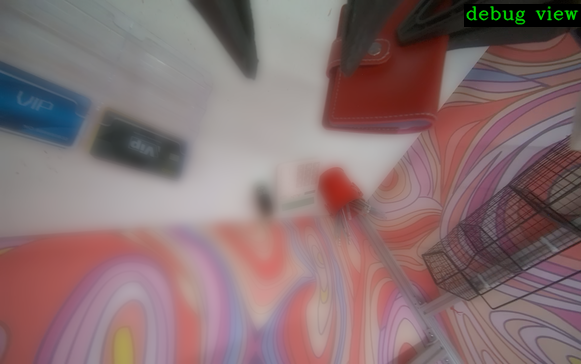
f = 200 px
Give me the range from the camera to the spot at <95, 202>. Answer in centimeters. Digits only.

37.8

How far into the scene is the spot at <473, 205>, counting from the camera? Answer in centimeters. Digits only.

56.6

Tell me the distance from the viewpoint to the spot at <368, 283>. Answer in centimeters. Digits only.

68.0

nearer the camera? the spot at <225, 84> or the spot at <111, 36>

spot at <111, 36>

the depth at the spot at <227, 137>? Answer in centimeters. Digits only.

39.2

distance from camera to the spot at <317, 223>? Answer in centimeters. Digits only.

75.9

